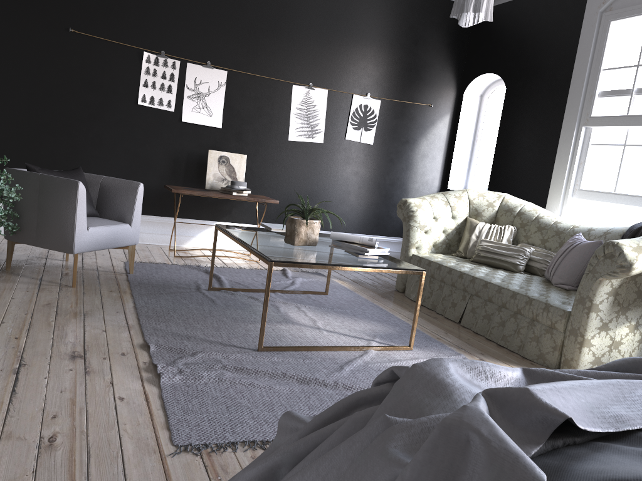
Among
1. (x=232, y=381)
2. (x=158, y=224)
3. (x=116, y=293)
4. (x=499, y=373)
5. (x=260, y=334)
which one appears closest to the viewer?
(x=499, y=373)

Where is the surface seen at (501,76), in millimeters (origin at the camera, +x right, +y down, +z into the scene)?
(2238, -2174, 6902)

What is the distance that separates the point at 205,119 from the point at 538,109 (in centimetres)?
378

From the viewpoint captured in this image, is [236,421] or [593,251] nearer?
[236,421]

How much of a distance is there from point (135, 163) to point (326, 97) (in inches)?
96.2

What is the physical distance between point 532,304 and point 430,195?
81.3 inches

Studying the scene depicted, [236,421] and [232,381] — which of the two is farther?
[232,381]

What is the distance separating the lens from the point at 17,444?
2.02 meters

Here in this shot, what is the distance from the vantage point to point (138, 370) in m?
2.82

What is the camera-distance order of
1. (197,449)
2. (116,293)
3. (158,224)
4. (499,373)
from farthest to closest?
1. (158,224)
2. (116,293)
3. (197,449)
4. (499,373)

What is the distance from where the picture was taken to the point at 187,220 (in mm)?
6507

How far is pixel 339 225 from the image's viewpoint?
730 centimetres

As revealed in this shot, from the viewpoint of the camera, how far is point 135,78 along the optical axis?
600 cm

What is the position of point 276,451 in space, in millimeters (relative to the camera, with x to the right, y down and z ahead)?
(-106, 471, 1311)

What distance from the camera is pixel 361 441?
108cm

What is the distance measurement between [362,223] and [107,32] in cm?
375

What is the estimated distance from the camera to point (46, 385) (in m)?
2.51

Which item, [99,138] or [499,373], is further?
[99,138]

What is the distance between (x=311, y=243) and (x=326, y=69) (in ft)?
11.8

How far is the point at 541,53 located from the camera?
6321mm

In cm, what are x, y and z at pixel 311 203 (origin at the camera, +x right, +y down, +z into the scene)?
(-12, -62, 709)

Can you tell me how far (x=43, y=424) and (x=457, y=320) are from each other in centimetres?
337

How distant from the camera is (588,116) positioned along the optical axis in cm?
555
